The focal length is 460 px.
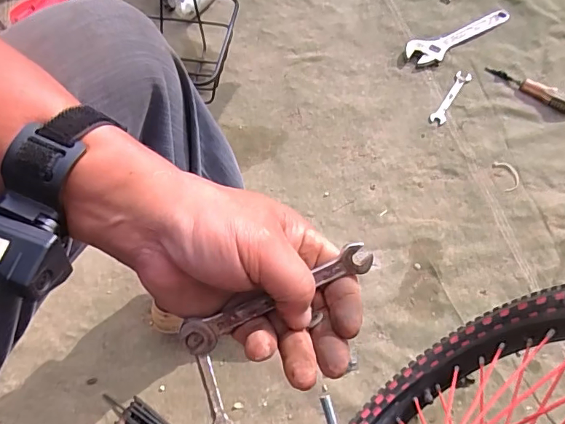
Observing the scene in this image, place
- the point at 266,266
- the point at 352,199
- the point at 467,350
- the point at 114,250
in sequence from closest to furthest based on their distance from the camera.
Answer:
1. the point at 266,266
2. the point at 114,250
3. the point at 467,350
4. the point at 352,199

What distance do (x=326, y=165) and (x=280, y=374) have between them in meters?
0.37

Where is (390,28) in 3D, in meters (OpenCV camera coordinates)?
(0.230, -0.393, 0.973)

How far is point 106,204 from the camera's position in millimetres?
256

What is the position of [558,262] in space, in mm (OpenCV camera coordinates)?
(442, 80, 751)

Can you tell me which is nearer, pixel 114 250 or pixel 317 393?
pixel 114 250

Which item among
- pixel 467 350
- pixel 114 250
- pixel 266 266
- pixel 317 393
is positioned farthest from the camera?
pixel 317 393

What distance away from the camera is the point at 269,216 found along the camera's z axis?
251mm

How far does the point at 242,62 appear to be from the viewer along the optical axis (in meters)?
0.96

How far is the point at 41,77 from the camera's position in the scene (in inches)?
10.95

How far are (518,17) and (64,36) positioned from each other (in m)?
0.96

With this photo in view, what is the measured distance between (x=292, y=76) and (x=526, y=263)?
551 millimetres

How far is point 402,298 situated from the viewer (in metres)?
0.74

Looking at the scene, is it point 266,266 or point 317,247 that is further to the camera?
point 317,247

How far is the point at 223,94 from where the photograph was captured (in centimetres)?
93.1

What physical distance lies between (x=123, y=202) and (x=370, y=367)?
542 mm

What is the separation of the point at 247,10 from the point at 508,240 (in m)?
0.72

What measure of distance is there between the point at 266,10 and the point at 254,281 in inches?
36.41

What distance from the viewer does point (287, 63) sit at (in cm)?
95.9

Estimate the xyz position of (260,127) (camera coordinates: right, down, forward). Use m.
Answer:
(-0.043, -0.164, 0.882)

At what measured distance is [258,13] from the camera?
1019 millimetres

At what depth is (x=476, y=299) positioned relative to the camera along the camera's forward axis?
0.73 meters
